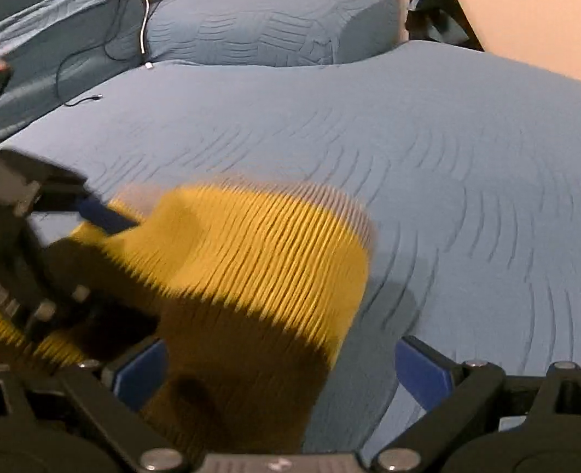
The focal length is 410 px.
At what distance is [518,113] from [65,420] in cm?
53.3

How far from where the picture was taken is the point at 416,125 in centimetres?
40.8

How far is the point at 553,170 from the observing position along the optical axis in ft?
1.085

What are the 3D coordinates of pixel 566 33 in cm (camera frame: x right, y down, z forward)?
(61.0, -45.7, 66.4)

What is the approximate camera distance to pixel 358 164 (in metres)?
0.347

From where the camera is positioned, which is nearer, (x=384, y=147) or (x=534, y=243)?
(x=534, y=243)

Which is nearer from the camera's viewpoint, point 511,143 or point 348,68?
point 511,143

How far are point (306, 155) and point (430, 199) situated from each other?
12.1cm

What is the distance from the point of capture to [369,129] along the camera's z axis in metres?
0.402

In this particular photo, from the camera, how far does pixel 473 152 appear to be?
0.357 metres

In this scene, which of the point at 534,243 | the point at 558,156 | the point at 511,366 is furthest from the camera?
the point at 558,156

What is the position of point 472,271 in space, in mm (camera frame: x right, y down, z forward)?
(116, 21, 240)

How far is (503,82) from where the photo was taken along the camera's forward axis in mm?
538

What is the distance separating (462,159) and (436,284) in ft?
0.540

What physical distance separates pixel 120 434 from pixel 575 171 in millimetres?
424

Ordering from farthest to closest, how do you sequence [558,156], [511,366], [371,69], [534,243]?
[371,69] → [558,156] → [534,243] → [511,366]

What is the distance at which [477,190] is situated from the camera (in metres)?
0.308

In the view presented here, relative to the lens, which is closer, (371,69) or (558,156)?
(558,156)

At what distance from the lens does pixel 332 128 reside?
40.9 centimetres

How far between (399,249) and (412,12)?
1960 mm

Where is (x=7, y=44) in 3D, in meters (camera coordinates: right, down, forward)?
(-0.576, -0.406, 0.619)

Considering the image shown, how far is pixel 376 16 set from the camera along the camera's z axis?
0.683 metres

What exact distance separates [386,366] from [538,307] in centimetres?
10.6
